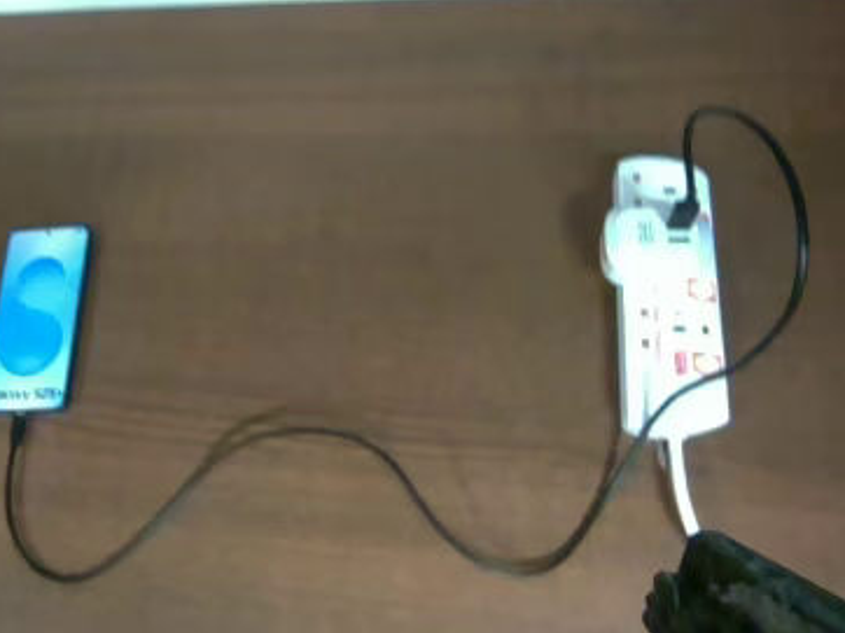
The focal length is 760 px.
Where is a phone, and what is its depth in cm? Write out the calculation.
Location: (36, 321)
Edges: (21, 411), (48, 229)
Apparent span = sqrt((48 - 21)**2 + (411 - 229)**2) = 184 px
True span ~ 15.5 cm
Depth = focal length * true span / apparent span = 760 * 15.5 / 184 = 64.0 cm
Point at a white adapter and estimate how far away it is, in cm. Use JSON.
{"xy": [659, 262], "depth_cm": 50.6}
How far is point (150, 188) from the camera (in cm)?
65.7
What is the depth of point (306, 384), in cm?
56.4
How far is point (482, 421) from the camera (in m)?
0.535
